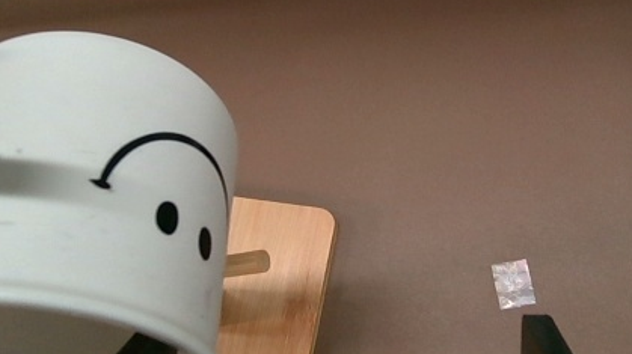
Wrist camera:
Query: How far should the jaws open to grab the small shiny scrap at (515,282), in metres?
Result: A gripper closing on the small shiny scrap at (515,282) needs an opening of about 0.025 m.
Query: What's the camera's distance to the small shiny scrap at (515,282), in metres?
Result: The small shiny scrap at (515,282) has a depth from the camera of 0.391 m.
